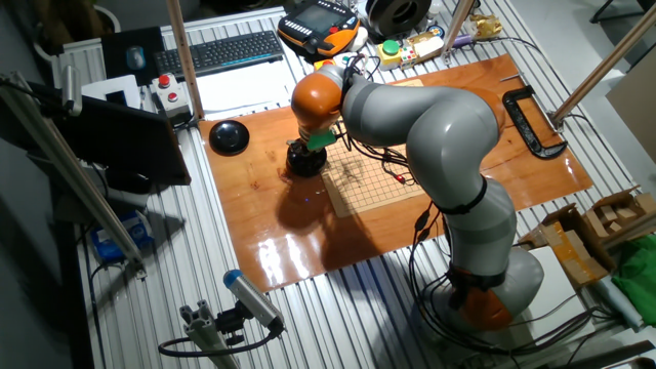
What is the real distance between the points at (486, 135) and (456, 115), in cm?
6.4
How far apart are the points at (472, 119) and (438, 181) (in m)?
0.12
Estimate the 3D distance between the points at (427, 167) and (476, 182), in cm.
10.0
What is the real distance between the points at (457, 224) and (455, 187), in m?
0.12
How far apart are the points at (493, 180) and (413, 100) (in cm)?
21.7
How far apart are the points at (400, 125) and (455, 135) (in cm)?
16.3
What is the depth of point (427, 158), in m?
0.80
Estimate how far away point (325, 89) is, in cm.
107.1
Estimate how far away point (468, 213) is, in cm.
87.0
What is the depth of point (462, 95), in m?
0.84
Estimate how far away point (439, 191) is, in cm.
83.4
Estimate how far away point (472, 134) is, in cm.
79.7
